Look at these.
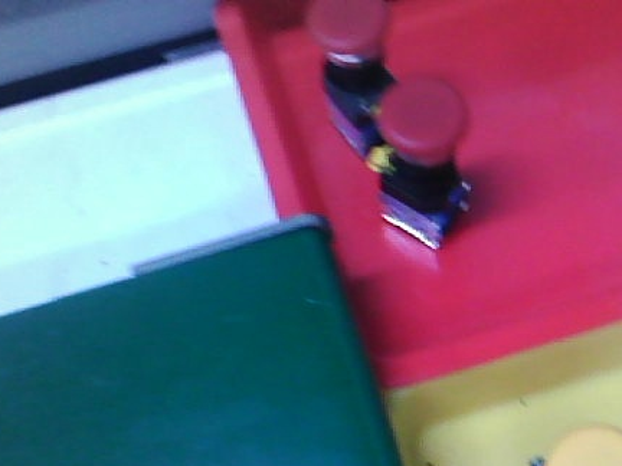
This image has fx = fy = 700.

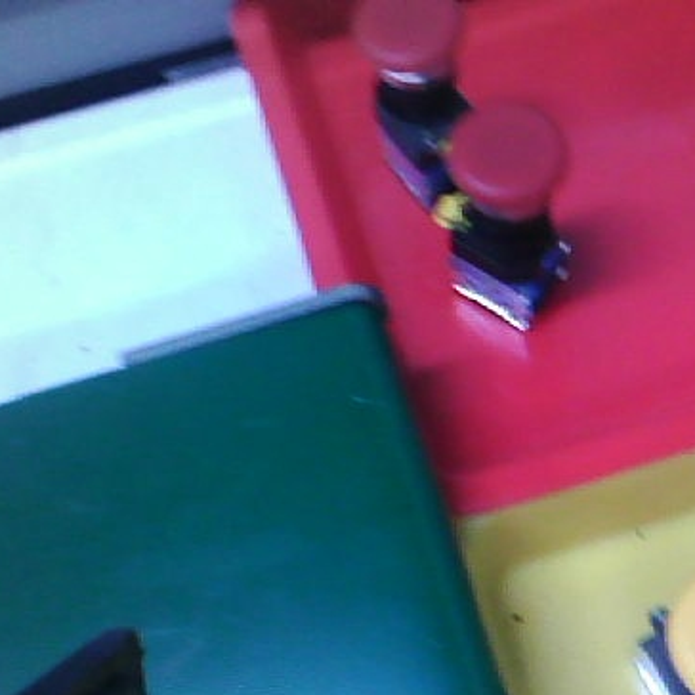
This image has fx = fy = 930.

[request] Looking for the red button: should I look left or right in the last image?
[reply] Right
